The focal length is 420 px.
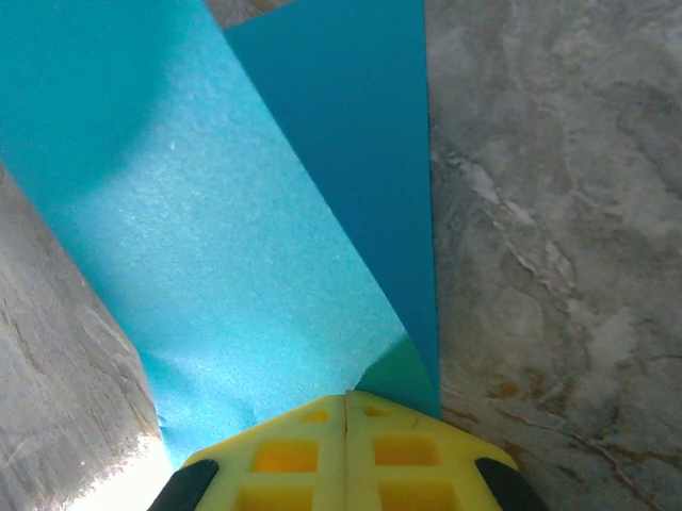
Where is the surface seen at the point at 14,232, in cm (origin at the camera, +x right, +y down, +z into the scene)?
(-14.7, -1.1, 18.5)

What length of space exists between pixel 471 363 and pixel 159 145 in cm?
9.5

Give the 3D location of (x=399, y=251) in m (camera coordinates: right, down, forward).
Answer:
(0.011, -0.001, 0.079)

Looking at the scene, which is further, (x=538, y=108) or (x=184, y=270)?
(x=184, y=270)

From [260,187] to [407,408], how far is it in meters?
0.06

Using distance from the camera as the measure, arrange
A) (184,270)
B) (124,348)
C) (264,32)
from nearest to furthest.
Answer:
(264,32) < (184,270) < (124,348)

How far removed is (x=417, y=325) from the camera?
0.08m

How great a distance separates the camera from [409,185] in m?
0.07

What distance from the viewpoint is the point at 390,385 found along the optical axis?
8.6cm

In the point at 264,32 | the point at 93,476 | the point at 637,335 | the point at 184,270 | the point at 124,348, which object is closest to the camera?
the point at 637,335

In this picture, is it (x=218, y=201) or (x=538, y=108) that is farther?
(x=218, y=201)

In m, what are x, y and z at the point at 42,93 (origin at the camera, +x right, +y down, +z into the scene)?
(-0.099, -0.054, 0.136)

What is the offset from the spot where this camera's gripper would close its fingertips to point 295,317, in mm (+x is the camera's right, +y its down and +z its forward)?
(-12, -21, 2)

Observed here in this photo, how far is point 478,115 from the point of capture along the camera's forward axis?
0.223ft

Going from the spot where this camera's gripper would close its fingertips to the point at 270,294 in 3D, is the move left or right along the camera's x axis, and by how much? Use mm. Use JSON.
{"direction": "left", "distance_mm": 18}

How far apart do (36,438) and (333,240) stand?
0.23m

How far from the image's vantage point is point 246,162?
94 millimetres

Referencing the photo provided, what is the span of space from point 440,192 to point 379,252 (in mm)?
16

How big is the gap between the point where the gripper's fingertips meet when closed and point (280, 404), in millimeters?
21

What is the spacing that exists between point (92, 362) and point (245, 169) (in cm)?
12.2

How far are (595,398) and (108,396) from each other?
6.59 inches

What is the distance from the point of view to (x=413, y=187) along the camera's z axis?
0.07 meters

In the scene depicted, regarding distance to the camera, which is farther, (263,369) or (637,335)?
(263,369)

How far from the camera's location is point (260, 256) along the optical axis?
3.86 inches

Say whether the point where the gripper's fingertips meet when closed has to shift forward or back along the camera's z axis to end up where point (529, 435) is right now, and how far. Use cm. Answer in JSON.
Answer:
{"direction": "back", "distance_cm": 2.0}

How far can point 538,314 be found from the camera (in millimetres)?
69

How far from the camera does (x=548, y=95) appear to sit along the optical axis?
0.06 metres
